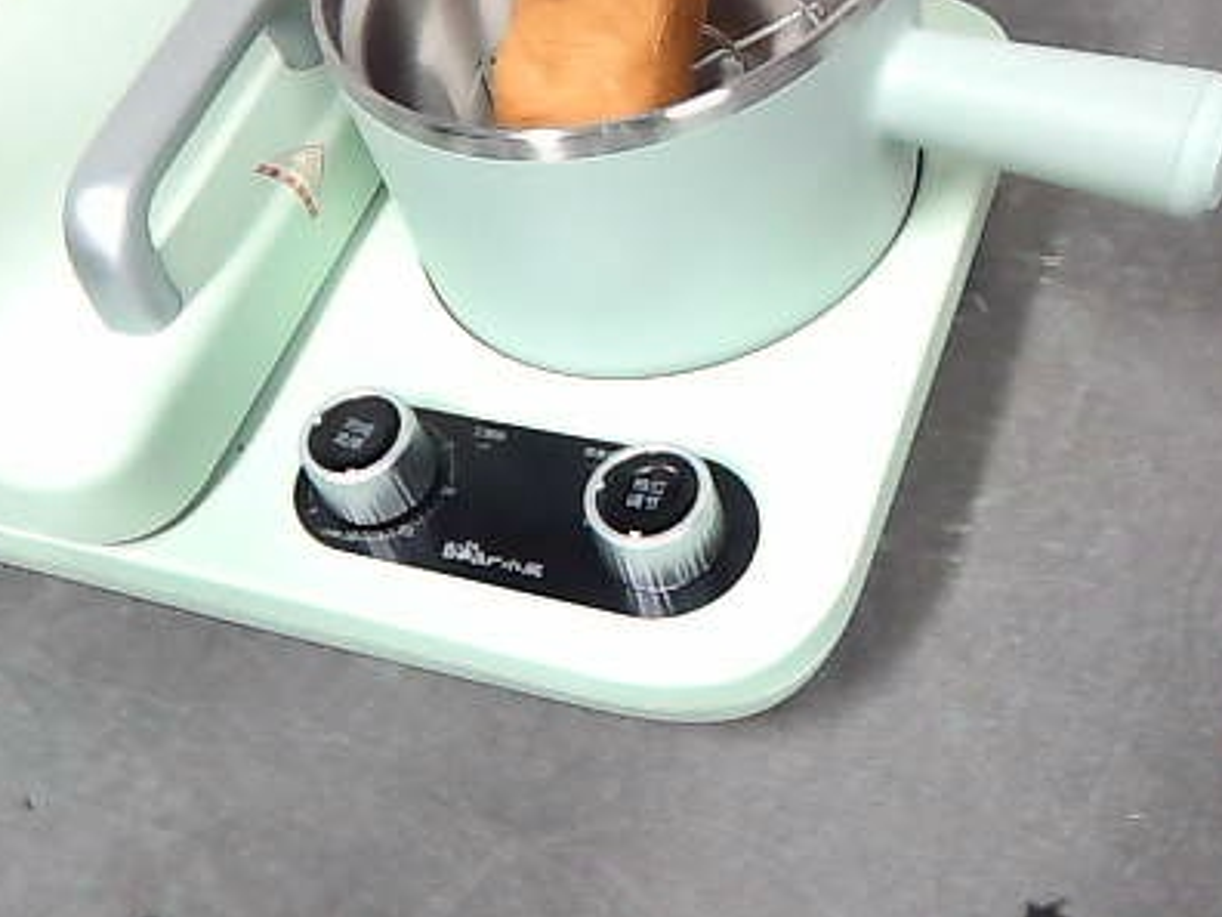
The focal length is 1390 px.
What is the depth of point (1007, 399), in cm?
42.7
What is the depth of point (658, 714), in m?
0.356
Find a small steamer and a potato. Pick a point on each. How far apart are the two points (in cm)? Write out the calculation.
Small steamer: at (634, 205), depth: about 33.6 cm
Potato: at (597, 7), depth: about 35.2 cm
Gap in the image plane: about 5.5 cm
Depth gap = 35.2 - 33.6 = 1.6 cm
Straight-line distance = sqrt(gap in the image plane^2 + depth gap^2) = sqrt(5.5^2 + 1.6^2) = 5.7 cm
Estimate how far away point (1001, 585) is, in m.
0.396
